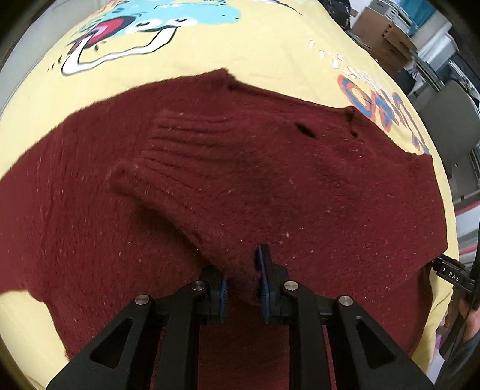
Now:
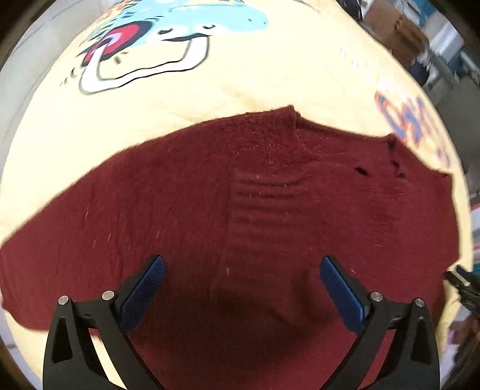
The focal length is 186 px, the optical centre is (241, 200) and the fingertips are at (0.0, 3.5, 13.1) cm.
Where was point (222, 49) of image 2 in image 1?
[185, 36]
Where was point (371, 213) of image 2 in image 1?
[314, 168]
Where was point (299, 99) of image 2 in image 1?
[243, 71]
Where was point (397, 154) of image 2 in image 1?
[357, 125]
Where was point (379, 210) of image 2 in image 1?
[326, 166]
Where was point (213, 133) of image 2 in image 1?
[145, 94]
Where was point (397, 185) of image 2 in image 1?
[353, 148]
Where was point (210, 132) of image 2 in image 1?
[142, 92]
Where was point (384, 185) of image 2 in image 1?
[334, 146]
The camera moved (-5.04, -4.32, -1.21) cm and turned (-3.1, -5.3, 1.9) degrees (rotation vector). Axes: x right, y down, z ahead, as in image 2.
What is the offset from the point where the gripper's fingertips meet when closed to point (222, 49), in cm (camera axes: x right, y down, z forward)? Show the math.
Match in image 1: (185, 36)
Lens distortion: too large to triangulate
Depth by eye ~ 19.1 cm
Right of the camera ~ -2.5 cm
Down from the camera ~ -20.7 cm
Offset = (right, down, depth) - fingertips = (-2.5, -20.7, 19.1) - (0.0, 3.5, 13.1) = (-2.5, -24.2, 6.0) cm
Between the fingers? no
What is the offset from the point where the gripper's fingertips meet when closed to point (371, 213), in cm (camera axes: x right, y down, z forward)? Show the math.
Match in image 1: (314, 168)
Lens distortion: large, but it mostly cancels out here
Corrected for the turn = (314, 168) rotated by (3.1, 5.3, -1.9) degrees = (334, 153)
Parallax in y = 153 - 213 = -60 px
Pixels from centre = 153 - 200 = -47 px
Depth = (focal length * move down - pixels from centre * move ahead) / parallax = (186 * (-4.32) - (-47) * (-1.21)) / (-60) = (-803.52 - 56.87) / (-60) = -860.39 / (-60) = 14.3 cm
Right of the camera ~ 12.2 cm
Down from the camera ~ 1.2 cm
Offset = (right, down, depth) - fingertips = (12.2, 1.2, 14.3) - (0.0, 3.5, 13.1) = (12.2, -2.3, 1.2) cm
Between the fingers? no
